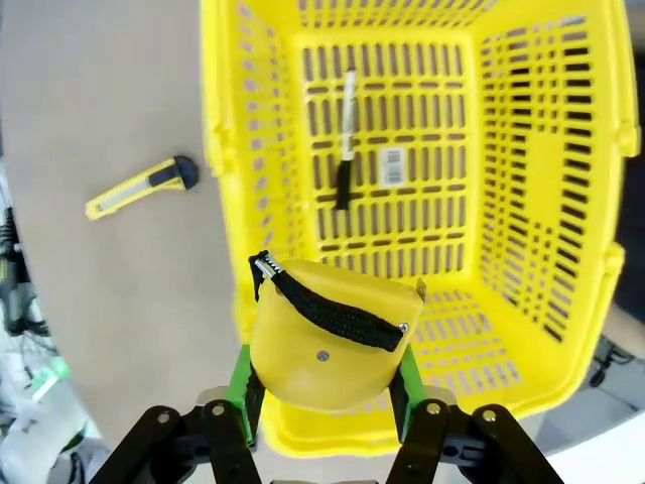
[request] The tape measure — how wide is it in reality? Give it in cm. Return JSON.
[reply] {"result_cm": 5.2}
[request] Which one is closer up, the tape measure or the basket? Return JSON.
[reply] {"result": "tape measure"}
